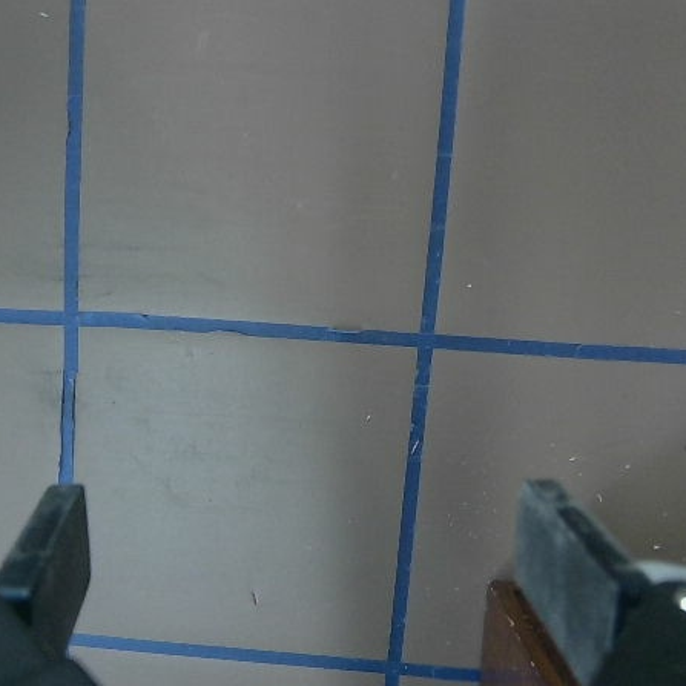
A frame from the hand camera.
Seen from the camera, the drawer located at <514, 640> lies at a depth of 43.4cm.
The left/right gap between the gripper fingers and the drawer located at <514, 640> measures 14.4cm right.
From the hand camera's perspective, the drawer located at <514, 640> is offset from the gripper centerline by 21.1cm down.
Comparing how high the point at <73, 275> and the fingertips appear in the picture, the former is higher.
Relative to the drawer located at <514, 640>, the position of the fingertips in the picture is higher.
